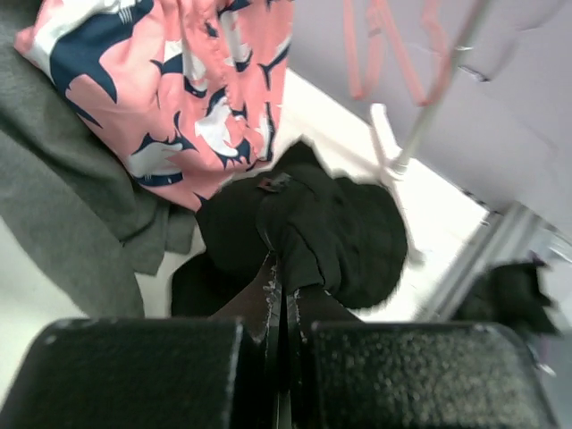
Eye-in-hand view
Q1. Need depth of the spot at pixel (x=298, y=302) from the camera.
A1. 8.7cm

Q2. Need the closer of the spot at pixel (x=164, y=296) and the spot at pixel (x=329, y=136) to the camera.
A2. The spot at pixel (x=164, y=296)

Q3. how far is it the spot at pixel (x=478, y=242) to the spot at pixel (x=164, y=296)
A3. 52.1cm

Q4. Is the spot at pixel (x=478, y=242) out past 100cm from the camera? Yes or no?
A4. No

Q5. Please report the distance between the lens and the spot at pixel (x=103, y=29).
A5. 24.8cm

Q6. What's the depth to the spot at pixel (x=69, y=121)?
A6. 30.9cm

